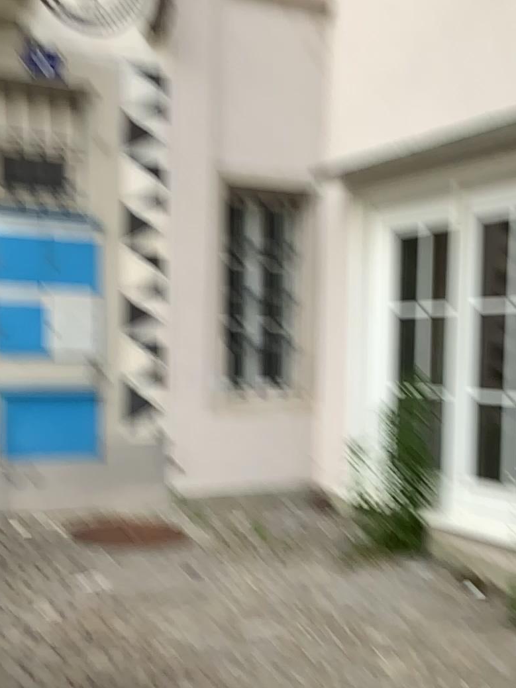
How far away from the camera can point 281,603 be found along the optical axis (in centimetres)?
475

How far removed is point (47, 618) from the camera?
14.5 ft

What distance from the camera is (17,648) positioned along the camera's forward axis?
4066 millimetres

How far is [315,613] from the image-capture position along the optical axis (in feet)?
15.2
